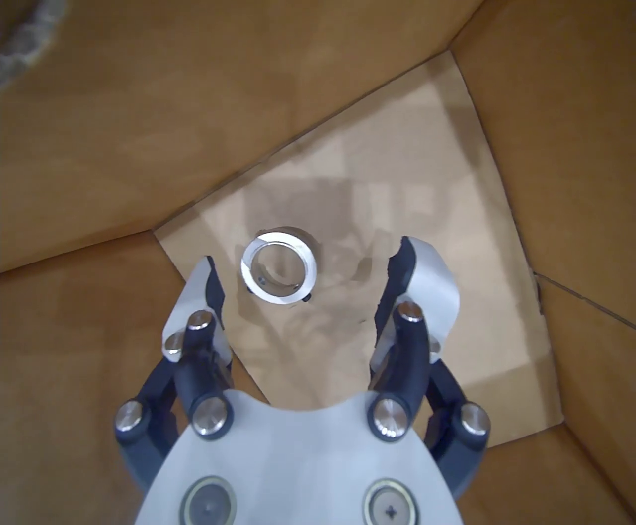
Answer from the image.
How much is the width of the cylindrical bearing near (261, 283)?
1. 0.048m
2. 0.022m
3. 0.010m
Answer: 1.
Please tell me the depth of the cylindrical bearing near (261, 283) as seen from the camera.
1. 0.073m
2. 0.157m
Answer: 2.
